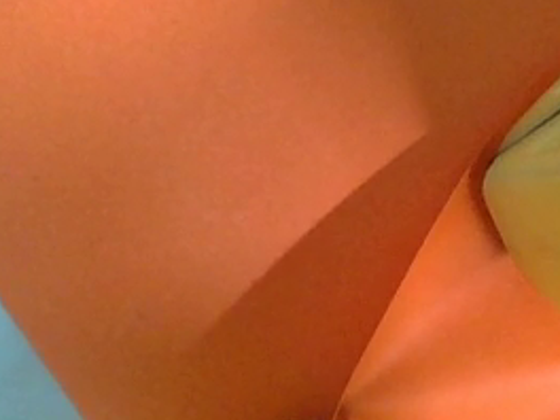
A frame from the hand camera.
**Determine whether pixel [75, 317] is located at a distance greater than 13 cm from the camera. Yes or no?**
no

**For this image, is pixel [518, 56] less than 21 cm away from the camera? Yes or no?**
yes

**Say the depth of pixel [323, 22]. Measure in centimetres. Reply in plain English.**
About 9.1 cm from the camera.

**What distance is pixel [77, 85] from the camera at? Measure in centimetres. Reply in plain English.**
Maybe 8.8 cm.

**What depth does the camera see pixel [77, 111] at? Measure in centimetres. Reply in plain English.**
Approximately 8.8 cm.

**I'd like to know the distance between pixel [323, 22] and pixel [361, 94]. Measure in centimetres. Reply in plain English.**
~0.9 cm

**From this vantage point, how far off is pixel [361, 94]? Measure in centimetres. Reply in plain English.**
It's about 9.2 cm away.

